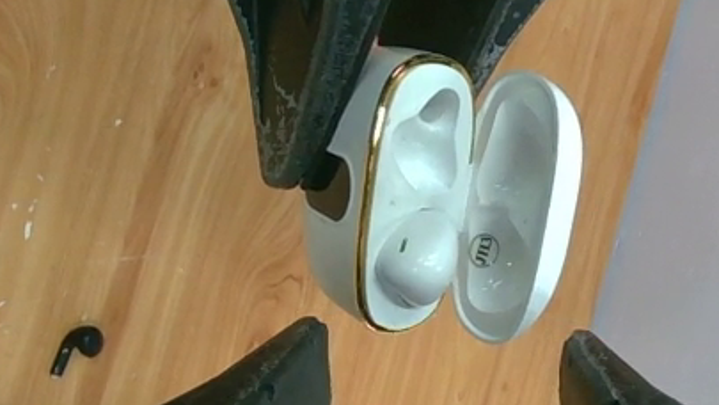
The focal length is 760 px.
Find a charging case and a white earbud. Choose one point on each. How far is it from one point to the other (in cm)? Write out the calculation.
Charging case: at (441, 199), depth ≈ 14.2 cm
White earbud: at (416, 258), depth ≈ 13.7 cm
Difference in the image plane ≈ 1.2 cm
Depth difference = 14.2 - 13.7 = 0.5 cm
Total distance = sqrt(difference in the image plane^2 + depth difference^2) = sqrt(1.2^2 + 0.5^2) = 1.3 cm
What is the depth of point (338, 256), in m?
0.142
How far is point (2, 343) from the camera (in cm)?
37.5
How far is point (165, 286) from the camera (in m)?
0.430
